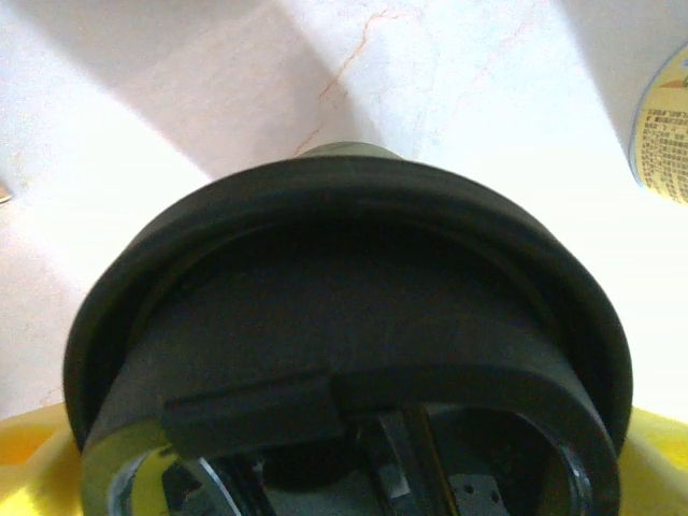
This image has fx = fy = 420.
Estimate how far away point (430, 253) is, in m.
0.064
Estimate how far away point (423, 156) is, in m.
0.165
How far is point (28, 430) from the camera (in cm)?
7.5
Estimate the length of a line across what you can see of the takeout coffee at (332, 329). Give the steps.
Actual size: about 8.9 cm
Endpoints: (72, 329), (621, 329)
Size in the image = 621 - 72 = 549 px
